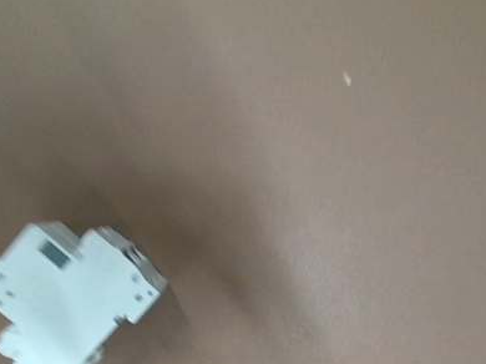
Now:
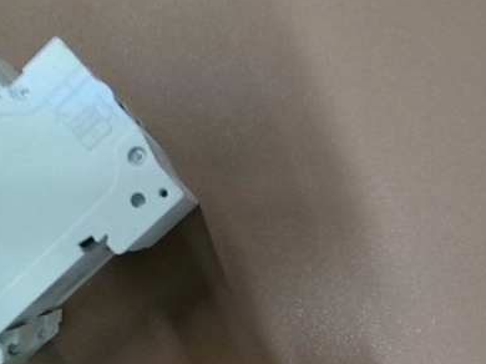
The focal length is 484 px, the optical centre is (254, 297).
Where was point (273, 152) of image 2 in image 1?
[204, 251]
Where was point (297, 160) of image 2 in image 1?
[217, 253]
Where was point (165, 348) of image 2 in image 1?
[160, 358]
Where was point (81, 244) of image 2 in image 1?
[114, 319]
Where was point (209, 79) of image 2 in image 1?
[165, 218]
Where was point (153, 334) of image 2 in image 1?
[153, 352]
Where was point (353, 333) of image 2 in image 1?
[259, 339]
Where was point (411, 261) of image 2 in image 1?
[285, 298]
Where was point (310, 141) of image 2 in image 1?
[223, 243]
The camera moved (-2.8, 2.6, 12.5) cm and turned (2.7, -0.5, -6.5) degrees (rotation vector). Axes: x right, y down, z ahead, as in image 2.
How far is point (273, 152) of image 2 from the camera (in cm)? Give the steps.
Same point in image 1: (204, 251)
Lens distortion: small
Corrected for the turn = (204, 251) rotated by (-2.7, 0.5, 6.5) degrees = (213, 269)
Parallax in y = 269 − 152 = 117 px
Pixels from centre = 269 − 297 = -28 px
Depth = (focal length × move down − pixels from centre × move ahead) ÷ parallax = (484 × 2.6 − (-28) × 12.5) ÷ 117 = (1258.4 − (-350)) ÷ 117 = 1608.4 ÷ 117 = 13.7 cm
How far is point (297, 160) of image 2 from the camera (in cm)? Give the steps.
Same point in image 1: (217, 253)
Lens distortion: small
Corrected for the turn = (217, 253) rotated by (-2.7, 0.5, 6.5) degrees = (225, 272)
Parallax in y = 272 − 160 = 112 px
Pixels from centre = 272 − 297 = -25 px
Depth = (focal length × move down − pixels from centre × move ahead) ÷ parallax = (484 × 2.6 − (-25) × 12.5) ÷ 112 = (1258.4 − (-312.5)) ÷ 112 = 1570.9 ÷ 112 = 14.0 cm
